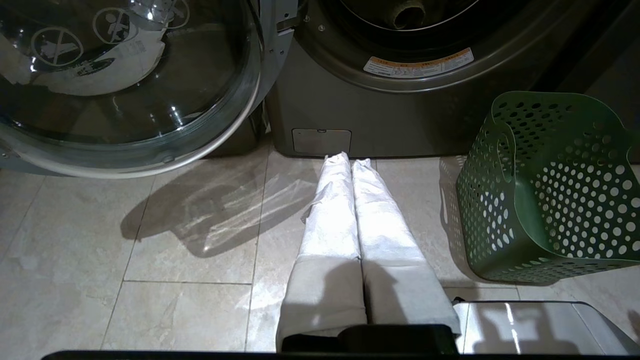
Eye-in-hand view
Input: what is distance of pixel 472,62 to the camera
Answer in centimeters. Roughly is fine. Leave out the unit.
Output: 72
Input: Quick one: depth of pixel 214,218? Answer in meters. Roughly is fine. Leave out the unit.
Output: 0.91
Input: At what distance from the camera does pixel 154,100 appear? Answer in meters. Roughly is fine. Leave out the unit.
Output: 0.52
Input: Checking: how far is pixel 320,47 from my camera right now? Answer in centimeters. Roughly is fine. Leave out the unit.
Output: 68
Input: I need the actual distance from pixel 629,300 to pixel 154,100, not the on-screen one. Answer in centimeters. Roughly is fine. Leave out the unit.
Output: 117
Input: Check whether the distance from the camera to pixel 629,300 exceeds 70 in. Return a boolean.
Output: false
